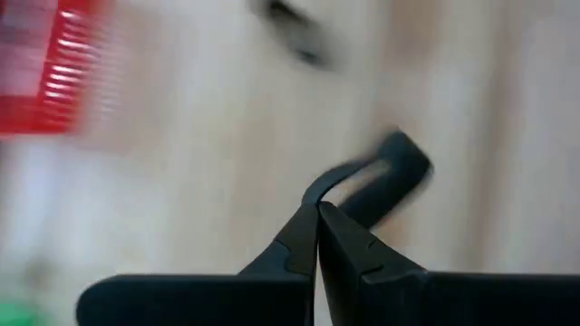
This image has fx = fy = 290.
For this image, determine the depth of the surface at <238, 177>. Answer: 0.21 meters
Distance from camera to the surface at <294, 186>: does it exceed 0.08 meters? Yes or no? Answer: Yes
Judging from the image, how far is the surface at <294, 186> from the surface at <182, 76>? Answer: 0.12 meters
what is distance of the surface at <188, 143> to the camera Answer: 0.22 meters
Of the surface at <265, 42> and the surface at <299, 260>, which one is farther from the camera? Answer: The surface at <265, 42>
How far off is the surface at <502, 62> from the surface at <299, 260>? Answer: 0.19 meters
